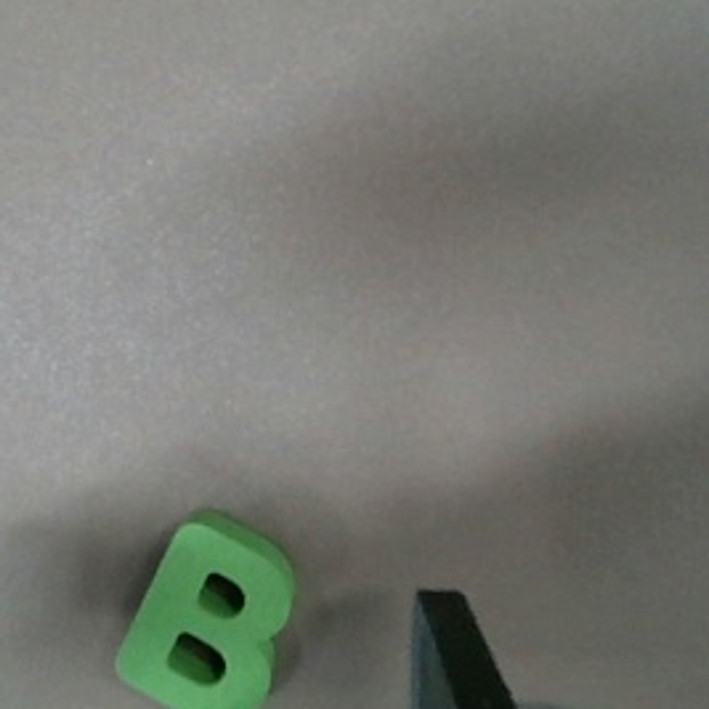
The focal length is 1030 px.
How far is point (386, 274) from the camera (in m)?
0.17
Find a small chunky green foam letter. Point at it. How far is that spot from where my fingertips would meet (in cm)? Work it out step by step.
Where the fingertips would meet: at (174, 655), depth ≈ 16.4 cm
Small chunky green foam letter: at (197, 651), depth ≈ 17.5 cm
Ahead = object depth − fingertip depth = 17.5 − 16.4 = 1.1 cm
Right of the fingertips ≈ 0.3 cm
Down from the fingertips ≈ 0.3 cm
Distance = √(ahead² + right² + down²) = √(1.1² + 0.3² + 0.3²) = 1.2 cm
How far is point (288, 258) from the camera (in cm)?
16.9
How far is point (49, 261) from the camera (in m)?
0.18
